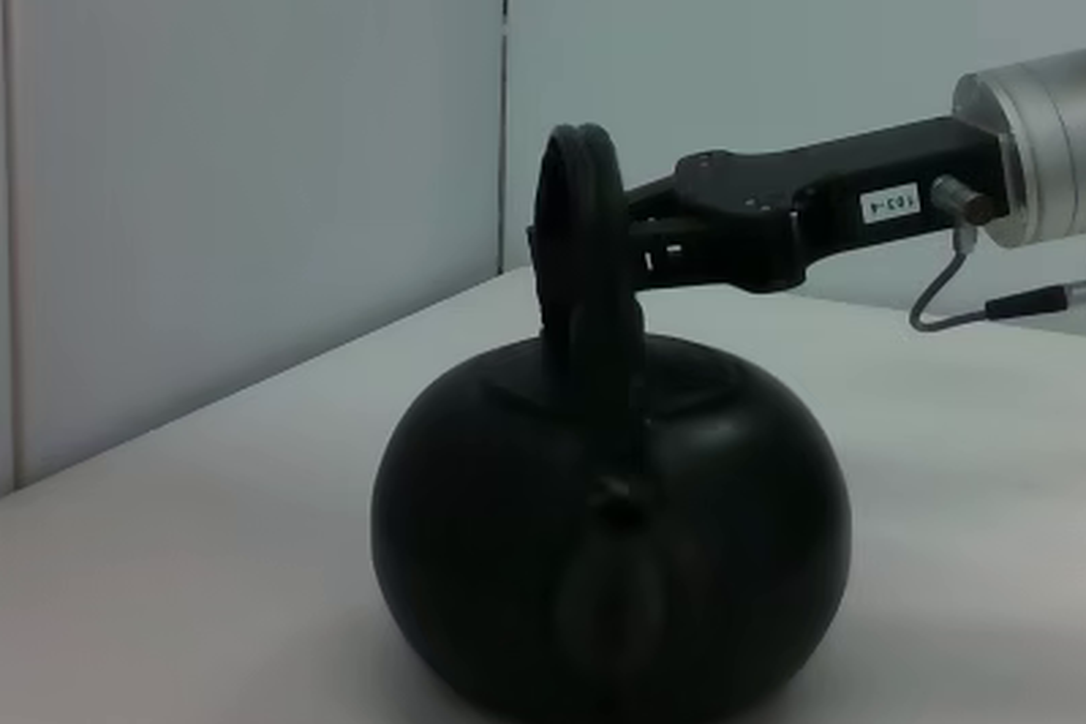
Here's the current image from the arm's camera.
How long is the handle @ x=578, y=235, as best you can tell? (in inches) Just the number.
3.0
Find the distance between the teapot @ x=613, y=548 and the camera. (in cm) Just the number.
41.0
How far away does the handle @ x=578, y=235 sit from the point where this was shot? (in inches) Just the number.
16.9
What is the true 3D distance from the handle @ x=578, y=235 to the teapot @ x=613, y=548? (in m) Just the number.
0.079
